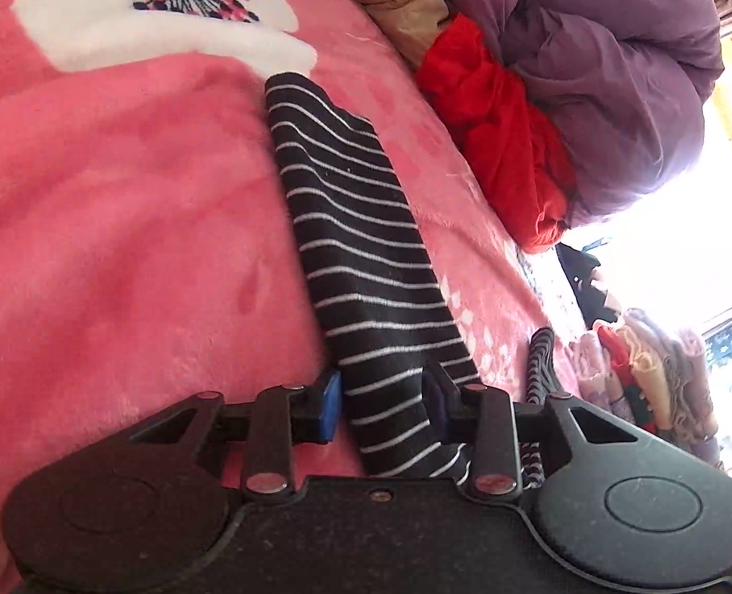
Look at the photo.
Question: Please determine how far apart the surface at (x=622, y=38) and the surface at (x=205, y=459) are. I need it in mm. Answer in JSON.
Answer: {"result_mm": 720}

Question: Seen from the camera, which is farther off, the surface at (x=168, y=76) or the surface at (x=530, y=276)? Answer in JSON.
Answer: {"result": "surface at (x=530, y=276)"}

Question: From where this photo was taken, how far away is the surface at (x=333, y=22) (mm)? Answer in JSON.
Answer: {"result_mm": 297}

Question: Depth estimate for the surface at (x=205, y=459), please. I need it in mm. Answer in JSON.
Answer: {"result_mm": 70}

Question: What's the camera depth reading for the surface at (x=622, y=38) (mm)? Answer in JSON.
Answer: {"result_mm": 415}

